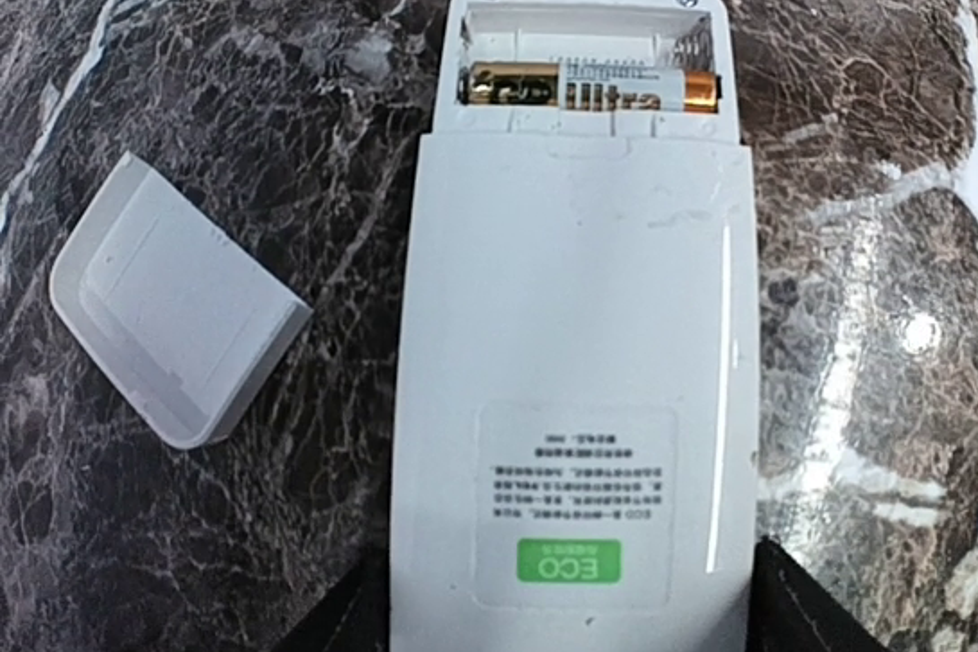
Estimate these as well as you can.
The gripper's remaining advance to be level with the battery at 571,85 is 0.045 m.
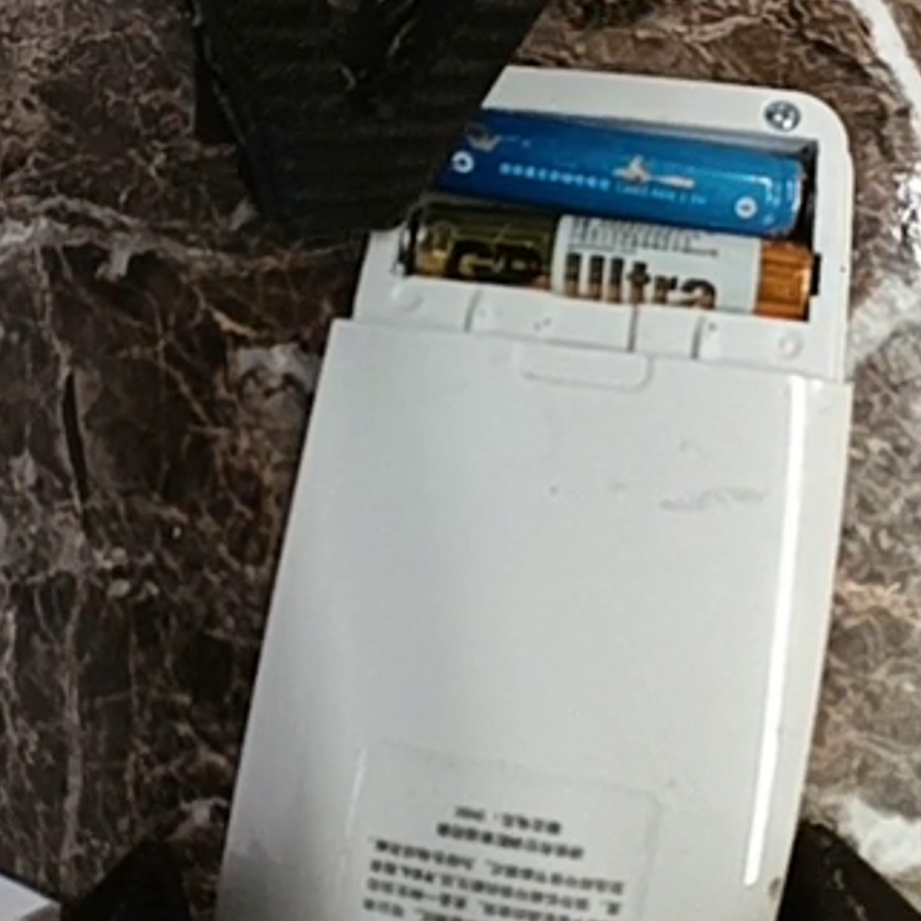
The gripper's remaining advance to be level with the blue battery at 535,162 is 0.043 m.
